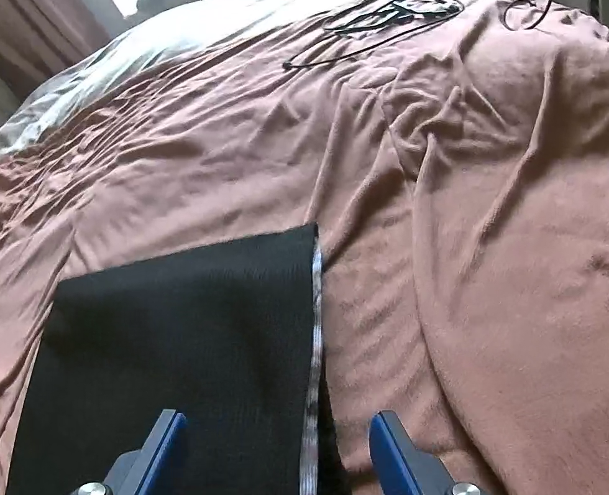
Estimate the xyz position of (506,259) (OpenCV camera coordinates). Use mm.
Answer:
(136, 3, 243)

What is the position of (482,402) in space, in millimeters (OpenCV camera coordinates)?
(98, 79, 187)

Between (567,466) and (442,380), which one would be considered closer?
(567,466)

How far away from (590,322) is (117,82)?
915mm

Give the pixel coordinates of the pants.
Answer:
[184,361]

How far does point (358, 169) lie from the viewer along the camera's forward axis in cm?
33.9

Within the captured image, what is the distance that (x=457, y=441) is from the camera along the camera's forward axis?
0.18 meters

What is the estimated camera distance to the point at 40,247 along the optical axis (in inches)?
18.88

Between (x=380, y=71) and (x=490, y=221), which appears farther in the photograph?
(x=380, y=71)

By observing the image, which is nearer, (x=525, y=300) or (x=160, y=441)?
(x=160, y=441)

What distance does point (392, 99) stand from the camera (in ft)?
1.24

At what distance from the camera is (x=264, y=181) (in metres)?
0.37

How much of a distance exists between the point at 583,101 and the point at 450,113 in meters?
0.15

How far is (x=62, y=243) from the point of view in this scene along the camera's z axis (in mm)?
456

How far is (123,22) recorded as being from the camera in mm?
1273

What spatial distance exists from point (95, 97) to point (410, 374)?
2.827 feet

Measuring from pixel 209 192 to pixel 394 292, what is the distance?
0.22 m

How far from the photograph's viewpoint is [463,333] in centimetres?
21.8
